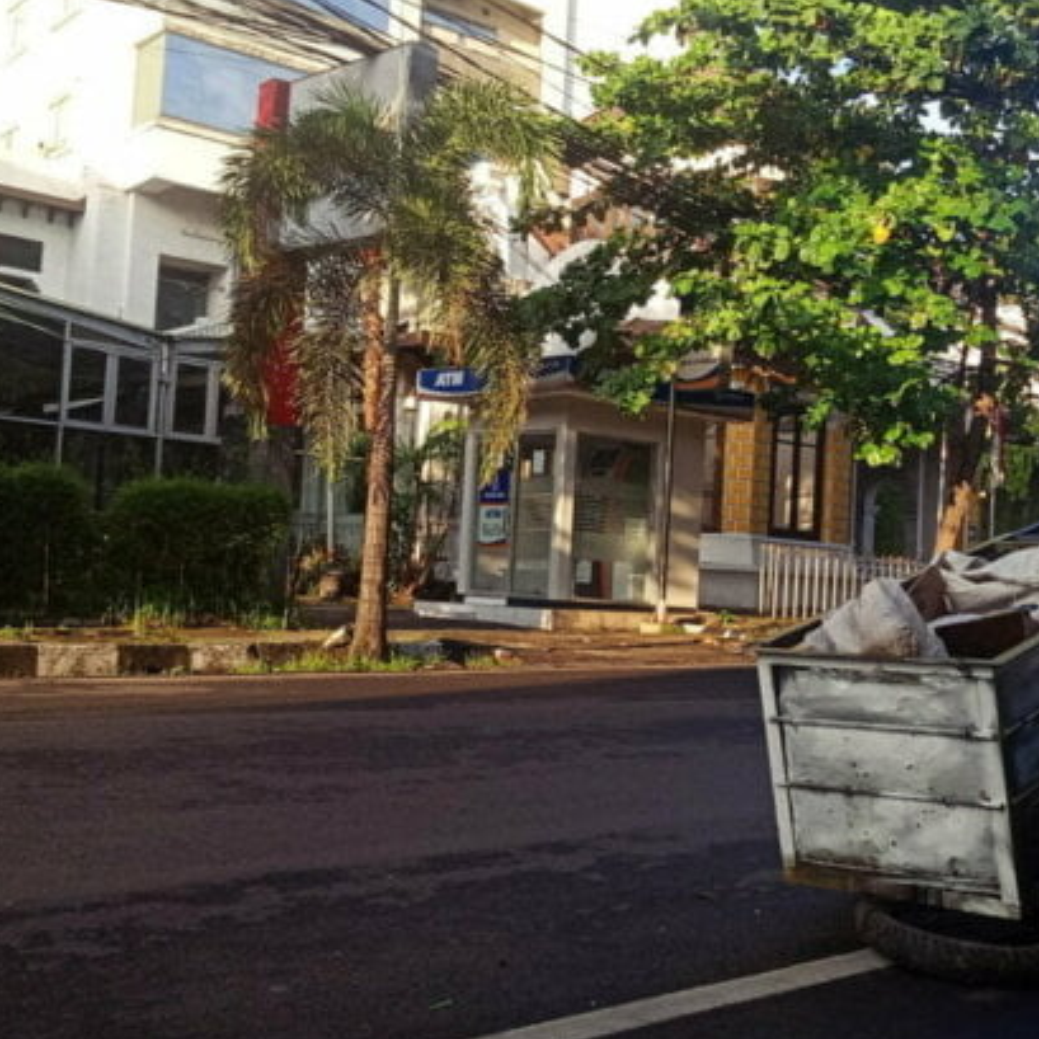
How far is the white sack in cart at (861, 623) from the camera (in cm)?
380.7
